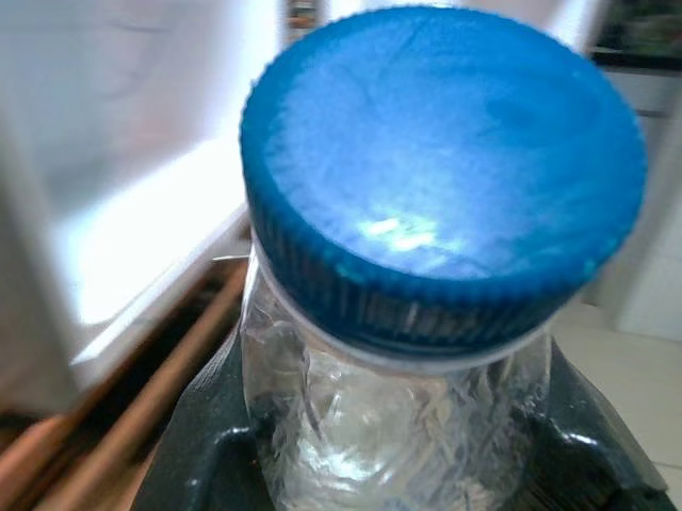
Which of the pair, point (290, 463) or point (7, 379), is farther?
point (7, 379)

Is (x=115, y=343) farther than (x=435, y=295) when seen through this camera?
Yes

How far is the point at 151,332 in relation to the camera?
0.327m

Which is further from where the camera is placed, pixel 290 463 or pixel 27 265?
pixel 27 265

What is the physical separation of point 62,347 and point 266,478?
235mm

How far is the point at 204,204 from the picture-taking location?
1.473 feet

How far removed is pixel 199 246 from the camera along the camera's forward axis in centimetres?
38.6

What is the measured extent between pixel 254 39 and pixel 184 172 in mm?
175

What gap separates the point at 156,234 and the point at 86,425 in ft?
0.584

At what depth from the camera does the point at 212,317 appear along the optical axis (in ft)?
1.173

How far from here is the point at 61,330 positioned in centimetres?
24.0

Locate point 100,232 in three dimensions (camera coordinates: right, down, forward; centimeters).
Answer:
(-21.8, -2.1, 38.4)

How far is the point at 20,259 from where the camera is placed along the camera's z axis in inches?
8.12

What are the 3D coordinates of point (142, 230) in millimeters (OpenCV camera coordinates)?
(-186, -23, 394)

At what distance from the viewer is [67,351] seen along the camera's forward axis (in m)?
0.247

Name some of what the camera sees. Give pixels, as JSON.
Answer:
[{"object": "blue cap", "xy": [441, 182]}]

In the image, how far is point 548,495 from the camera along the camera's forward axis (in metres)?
0.062

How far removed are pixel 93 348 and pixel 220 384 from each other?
25.0cm
